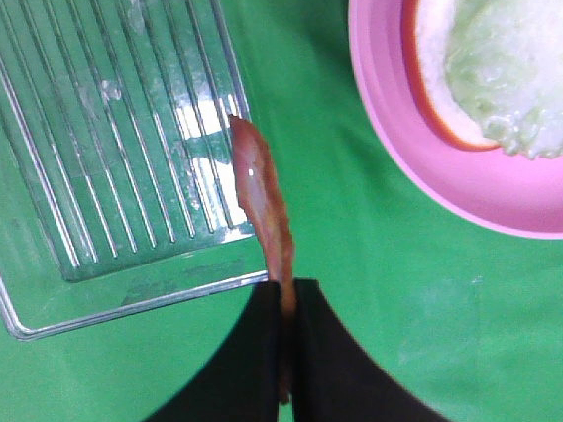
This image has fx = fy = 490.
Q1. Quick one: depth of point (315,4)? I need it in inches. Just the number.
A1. 9.3

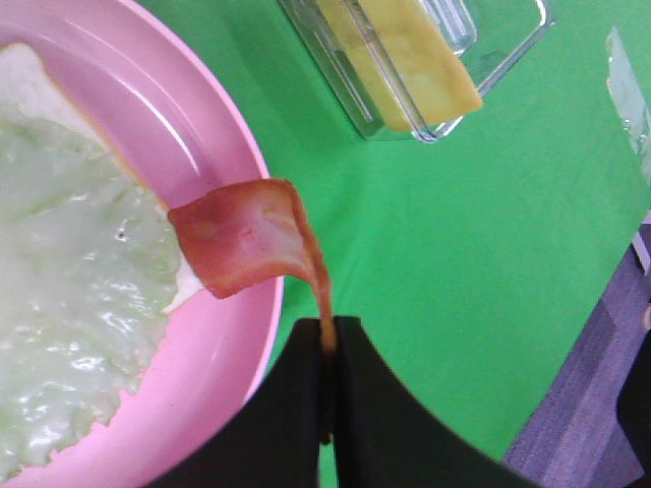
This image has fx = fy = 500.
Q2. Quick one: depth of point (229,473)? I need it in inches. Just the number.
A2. 2.4

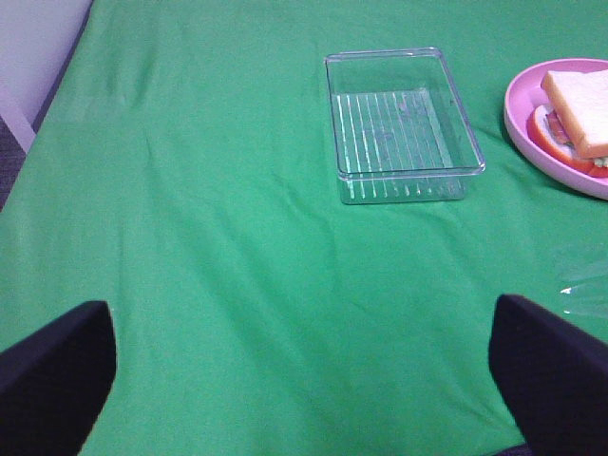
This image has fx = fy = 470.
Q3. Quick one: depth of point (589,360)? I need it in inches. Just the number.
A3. 3.4

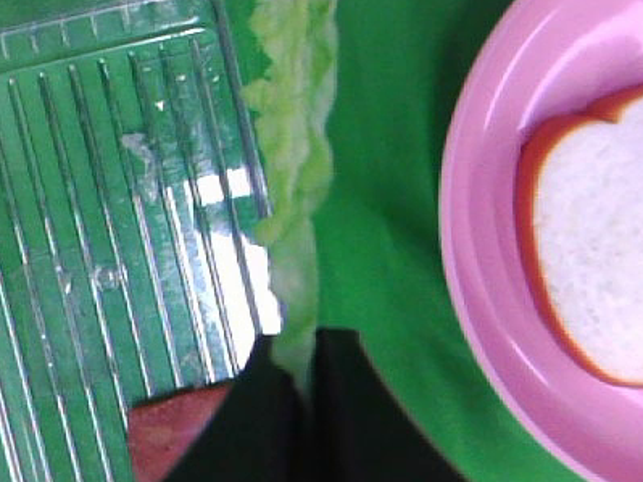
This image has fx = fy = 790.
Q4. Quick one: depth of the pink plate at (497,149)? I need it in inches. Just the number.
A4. 10.6

